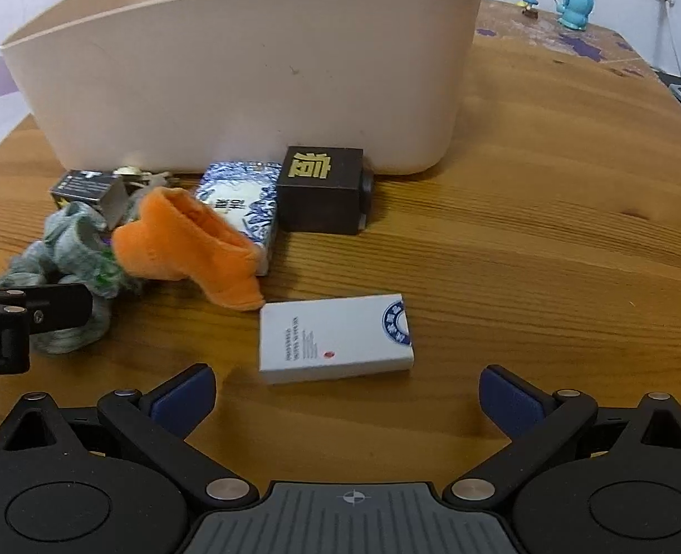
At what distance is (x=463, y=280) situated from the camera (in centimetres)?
19.3

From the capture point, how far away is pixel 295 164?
19.9 centimetres

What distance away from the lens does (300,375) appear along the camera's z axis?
0.157 m

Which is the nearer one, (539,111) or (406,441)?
(406,441)

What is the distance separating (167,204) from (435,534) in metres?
0.133

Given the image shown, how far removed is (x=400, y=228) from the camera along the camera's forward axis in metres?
0.213

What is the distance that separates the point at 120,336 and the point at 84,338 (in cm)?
1.9

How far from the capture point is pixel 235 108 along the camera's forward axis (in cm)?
18.9

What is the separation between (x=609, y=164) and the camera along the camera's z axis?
24.8 cm

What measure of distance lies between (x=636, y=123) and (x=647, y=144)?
3.5 centimetres

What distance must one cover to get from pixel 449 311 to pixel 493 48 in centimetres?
33.0

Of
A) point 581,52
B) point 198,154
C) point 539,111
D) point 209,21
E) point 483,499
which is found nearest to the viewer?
point 483,499

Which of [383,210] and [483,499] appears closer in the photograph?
[483,499]

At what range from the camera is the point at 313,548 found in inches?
1.80

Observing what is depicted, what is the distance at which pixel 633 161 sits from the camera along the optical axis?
0.827 ft

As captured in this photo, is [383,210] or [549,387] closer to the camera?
[549,387]

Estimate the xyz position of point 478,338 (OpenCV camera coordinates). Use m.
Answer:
(0.060, 0.027, 0.174)

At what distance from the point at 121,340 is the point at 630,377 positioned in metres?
0.241

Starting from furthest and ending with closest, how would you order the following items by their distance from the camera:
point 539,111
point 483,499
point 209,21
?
point 539,111 → point 209,21 → point 483,499

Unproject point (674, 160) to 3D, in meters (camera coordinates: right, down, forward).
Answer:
(0.281, -0.098, 0.257)

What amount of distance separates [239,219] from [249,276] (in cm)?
4.0

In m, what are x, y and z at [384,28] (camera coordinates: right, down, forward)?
(0.017, -0.103, 0.150)

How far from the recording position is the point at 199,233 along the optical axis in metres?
0.146
